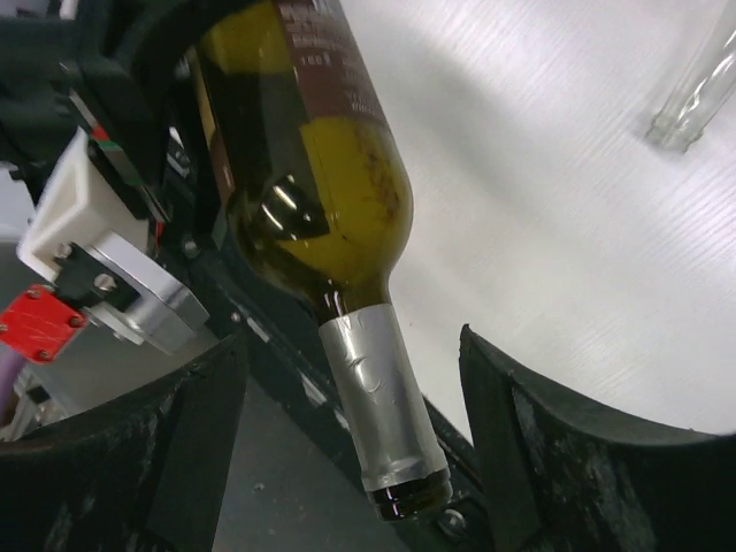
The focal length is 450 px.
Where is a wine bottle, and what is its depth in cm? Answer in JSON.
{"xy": [311, 175], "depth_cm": 15.7}
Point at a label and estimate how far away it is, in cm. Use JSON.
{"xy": [334, 79], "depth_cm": 16.8}
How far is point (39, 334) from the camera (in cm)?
13.7
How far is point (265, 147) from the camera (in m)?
0.16
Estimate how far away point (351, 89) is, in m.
0.17
